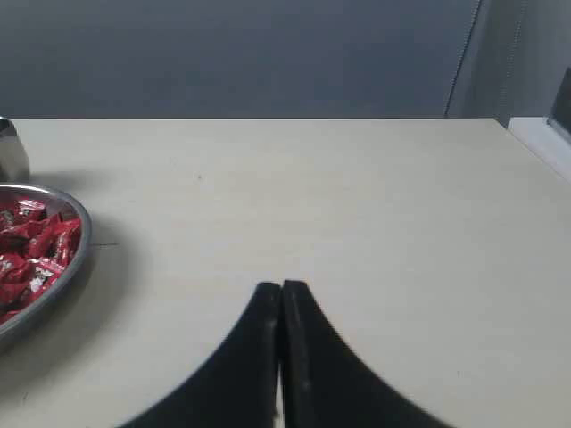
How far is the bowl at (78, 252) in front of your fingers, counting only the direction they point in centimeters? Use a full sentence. Counting only the direction the gripper points, the bowl at (78, 252) is ahead of the jaw tips by 21.8 cm.
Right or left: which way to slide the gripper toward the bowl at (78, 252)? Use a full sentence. From the hand's current position, the bowl at (78, 252) is to the left.
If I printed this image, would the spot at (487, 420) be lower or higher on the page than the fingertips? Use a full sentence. The spot at (487, 420) is lower in the image.
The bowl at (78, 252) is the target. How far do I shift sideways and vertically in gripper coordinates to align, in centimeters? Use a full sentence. In the gripper's own frame, pointing the fingers straight at the bowl at (78, 252) calls for a shift of 16.2 cm left and 9.7 cm down.
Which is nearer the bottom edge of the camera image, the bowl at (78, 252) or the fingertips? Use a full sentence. The fingertips are closer to the bottom edge than the bowl at (78, 252).
